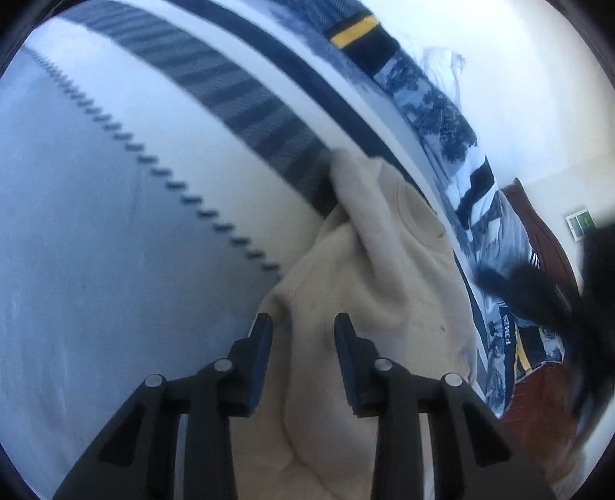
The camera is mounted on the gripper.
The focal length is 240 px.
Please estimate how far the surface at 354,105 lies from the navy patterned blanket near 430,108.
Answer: 15.0in
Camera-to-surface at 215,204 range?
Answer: 5.5in
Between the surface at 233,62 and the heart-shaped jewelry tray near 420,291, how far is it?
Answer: I don't see the heart-shaped jewelry tray anywhere in the frame.
